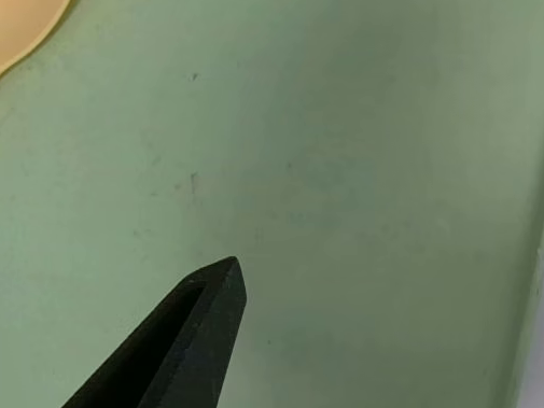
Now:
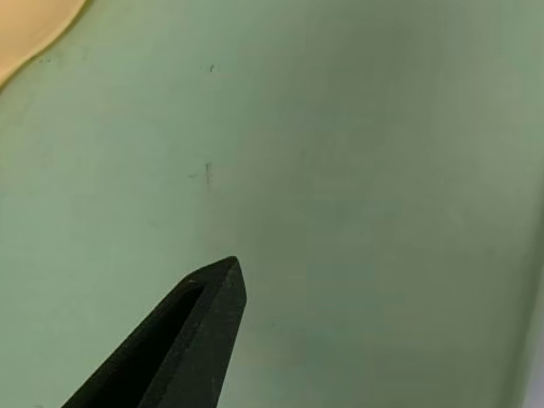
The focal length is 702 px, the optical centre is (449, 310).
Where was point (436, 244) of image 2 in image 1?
[425, 252]
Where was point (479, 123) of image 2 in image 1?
[468, 128]
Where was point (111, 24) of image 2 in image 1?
[92, 30]
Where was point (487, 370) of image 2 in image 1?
[478, 380]
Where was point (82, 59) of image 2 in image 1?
[63, 66]
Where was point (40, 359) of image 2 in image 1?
[23, 371]
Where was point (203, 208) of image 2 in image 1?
[187, 217]
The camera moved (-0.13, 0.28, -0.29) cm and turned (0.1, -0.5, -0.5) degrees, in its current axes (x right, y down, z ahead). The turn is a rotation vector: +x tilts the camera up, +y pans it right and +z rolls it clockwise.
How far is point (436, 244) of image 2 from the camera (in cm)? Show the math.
Match in image 1: (425, 252)
Lens distortion: small
Corrected for the turn = (425, 252) rotated by (-0.1, 0.5, 0.5) degrees = (432, 253)
Parallax in y = 253 - 244 = 9 px, too small to triangulate
Depth by eye ≈ 20.8 cm
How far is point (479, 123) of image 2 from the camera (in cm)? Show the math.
Match in image 1: (468, 128)
Lens distortion: small
Corrected for the turn = (468, 128) rotated by (-0.1, 0.5, 0.5) degrees = (476, 129)
Parallax in y = 129 - 123 = 6 px, too small to triangulate
Depth by eye ≈ 20.8 cm
